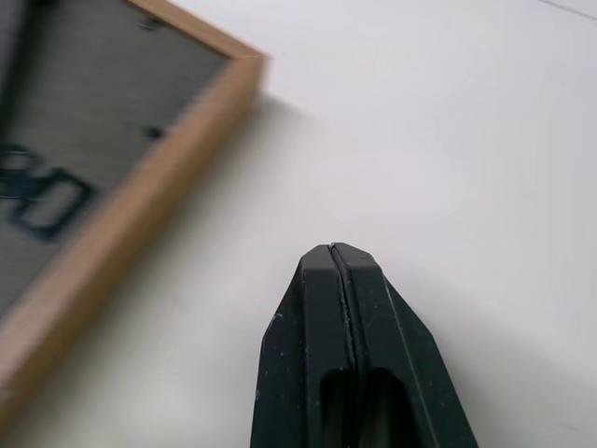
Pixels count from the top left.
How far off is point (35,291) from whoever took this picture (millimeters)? 87 mm.
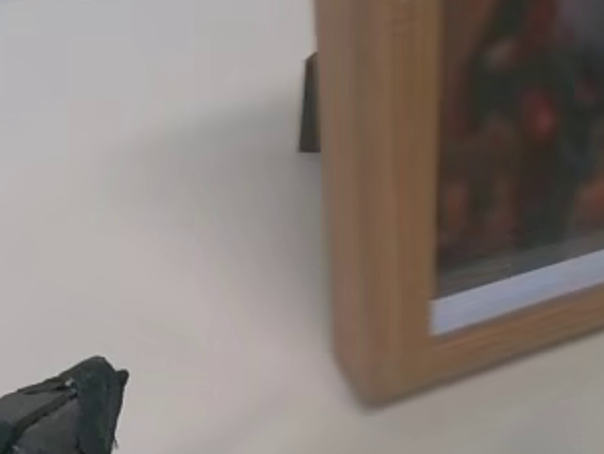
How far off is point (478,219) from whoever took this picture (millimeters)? 177 mm.
